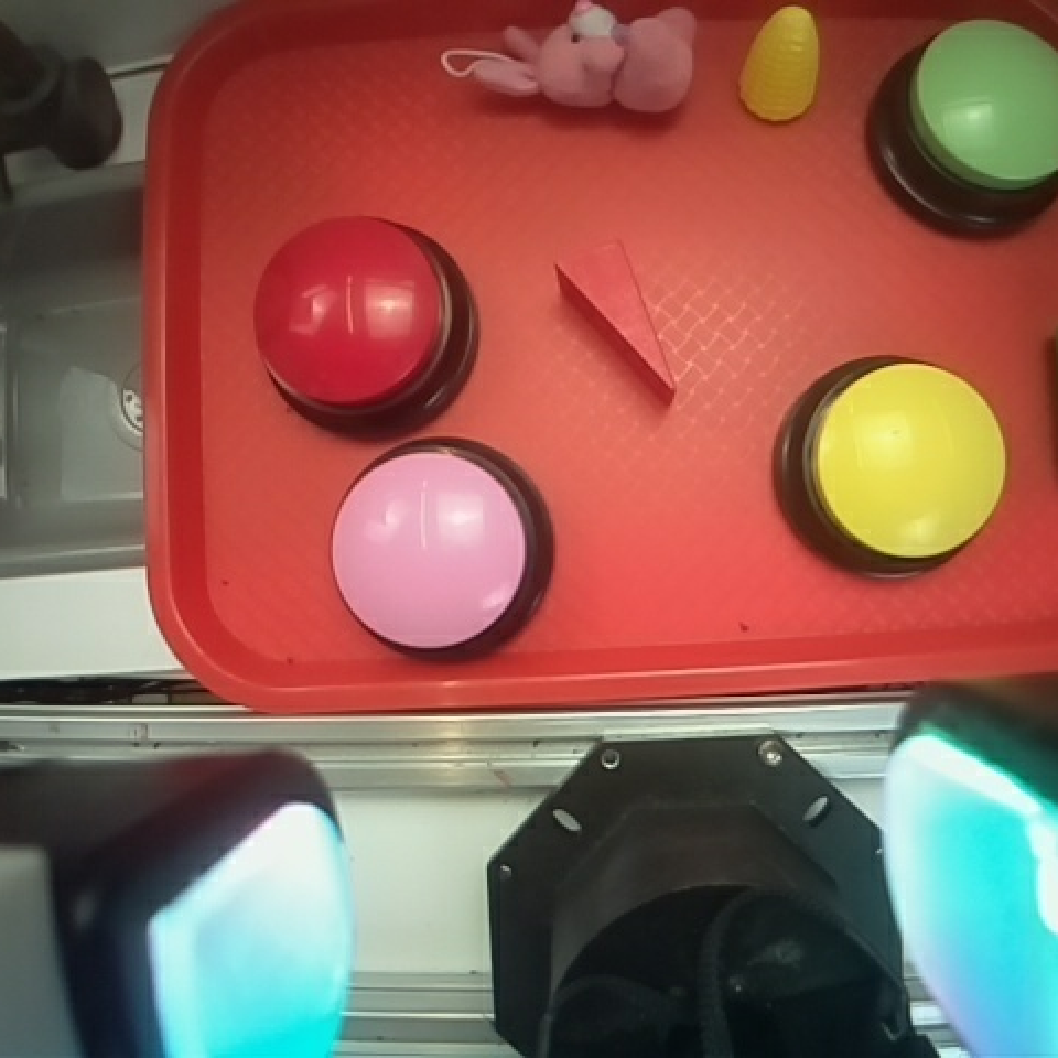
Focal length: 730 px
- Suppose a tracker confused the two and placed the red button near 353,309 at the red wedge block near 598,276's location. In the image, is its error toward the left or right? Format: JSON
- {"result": "right"}
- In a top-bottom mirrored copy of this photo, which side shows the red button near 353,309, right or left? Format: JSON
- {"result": "left"}
